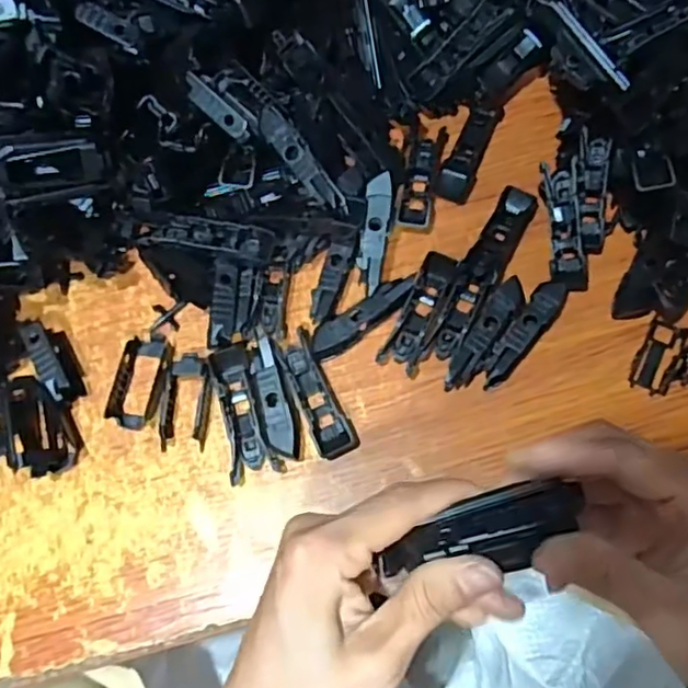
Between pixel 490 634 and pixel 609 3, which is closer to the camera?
pixel 609 3

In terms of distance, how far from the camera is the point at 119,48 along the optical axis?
0.330 meters

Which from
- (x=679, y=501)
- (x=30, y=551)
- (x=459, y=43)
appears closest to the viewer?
(x=679, y=501)

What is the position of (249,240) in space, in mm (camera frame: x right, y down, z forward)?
(-50, -55, 361)

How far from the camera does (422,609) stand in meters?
0.238

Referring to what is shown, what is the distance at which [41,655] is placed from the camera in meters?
0.324

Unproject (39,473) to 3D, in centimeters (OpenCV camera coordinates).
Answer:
(-14.7, 6.2, 33.5)

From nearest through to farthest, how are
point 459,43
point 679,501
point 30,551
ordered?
point 679,501, point 30,551, point 459,43

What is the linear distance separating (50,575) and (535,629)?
0.872 ft

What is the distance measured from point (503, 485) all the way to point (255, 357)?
14.5cm

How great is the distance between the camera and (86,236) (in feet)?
1.190

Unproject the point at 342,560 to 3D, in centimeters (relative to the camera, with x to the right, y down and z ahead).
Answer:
(0.0, 7.6, 24.1)

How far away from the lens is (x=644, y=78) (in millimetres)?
331

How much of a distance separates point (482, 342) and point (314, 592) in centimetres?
15.6

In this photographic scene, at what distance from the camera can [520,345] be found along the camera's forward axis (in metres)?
0.336

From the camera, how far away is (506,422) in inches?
13.48

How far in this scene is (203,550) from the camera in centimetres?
33.5

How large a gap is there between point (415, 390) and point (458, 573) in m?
0.126

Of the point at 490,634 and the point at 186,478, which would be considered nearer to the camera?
the point at 186,478

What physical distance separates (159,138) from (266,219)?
66 mm

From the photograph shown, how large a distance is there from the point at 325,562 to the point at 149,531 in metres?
0.134

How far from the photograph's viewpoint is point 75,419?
357 mm
